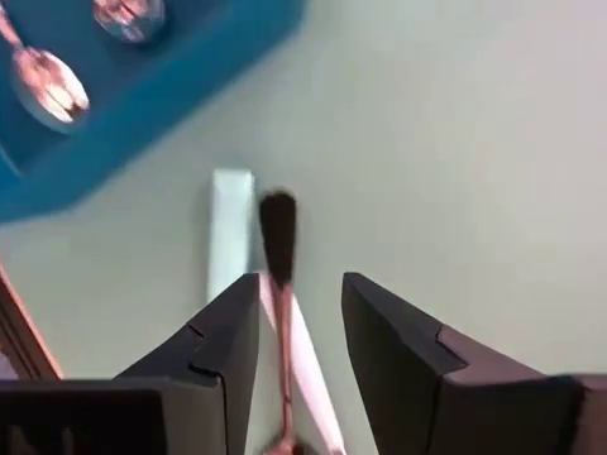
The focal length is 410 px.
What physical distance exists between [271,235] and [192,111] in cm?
7.1

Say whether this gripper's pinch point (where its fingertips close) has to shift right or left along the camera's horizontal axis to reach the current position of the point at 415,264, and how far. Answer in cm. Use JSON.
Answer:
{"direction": "right", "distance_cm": 5.0}

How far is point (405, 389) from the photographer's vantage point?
72mm

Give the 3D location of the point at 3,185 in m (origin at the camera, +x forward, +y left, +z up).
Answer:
(0.188, 0.146, 0.021)

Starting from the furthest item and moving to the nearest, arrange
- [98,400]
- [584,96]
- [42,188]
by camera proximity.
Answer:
1. [584,96]
2. [42,188]
3. [98,400]

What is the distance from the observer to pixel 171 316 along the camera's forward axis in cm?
20.3

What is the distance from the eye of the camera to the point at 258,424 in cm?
20.2

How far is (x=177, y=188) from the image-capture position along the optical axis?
0.652 feet

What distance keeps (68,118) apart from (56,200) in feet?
0.159

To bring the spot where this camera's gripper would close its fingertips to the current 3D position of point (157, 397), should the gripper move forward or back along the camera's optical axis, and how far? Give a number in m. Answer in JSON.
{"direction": "back", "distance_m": 0.077}

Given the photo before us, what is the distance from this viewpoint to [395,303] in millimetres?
87

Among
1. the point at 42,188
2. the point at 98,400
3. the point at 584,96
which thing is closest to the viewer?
the point at 98,400

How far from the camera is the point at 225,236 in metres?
0.191

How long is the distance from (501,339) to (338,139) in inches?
4.69

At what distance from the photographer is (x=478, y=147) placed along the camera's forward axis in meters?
0.189

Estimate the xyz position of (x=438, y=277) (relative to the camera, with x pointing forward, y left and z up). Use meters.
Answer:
(0.198, -0.063, -0.023)

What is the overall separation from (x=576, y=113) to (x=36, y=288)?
10.70 inches

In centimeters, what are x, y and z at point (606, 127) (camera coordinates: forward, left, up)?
(18.4, -12.8, 4.3)

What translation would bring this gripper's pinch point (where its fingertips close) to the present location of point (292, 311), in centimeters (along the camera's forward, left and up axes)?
(8.8, 0.7, -2.2)

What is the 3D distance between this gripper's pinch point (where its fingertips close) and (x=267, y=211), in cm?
9.0

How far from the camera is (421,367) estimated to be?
2.61 inches

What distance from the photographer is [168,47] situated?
193 mm

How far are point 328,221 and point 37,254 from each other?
6.03 inches

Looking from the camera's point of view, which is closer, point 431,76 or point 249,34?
point 249,34

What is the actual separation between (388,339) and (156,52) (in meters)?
0.180

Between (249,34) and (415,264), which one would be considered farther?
(415,264)

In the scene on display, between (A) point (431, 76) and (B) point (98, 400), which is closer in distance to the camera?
(B) point (98, 400)
